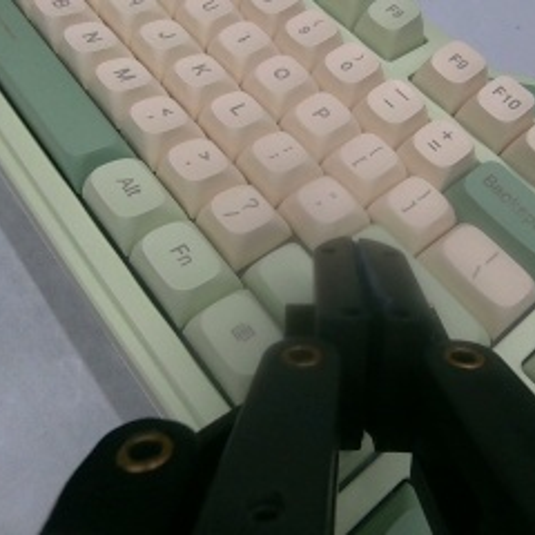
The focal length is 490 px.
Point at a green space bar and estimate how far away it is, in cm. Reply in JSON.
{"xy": [83, 141], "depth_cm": 12.3}
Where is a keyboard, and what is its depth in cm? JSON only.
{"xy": [215, 132], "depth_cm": 13.3}
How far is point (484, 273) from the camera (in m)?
0.116
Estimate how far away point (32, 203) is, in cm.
12.2
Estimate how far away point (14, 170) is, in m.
0.126
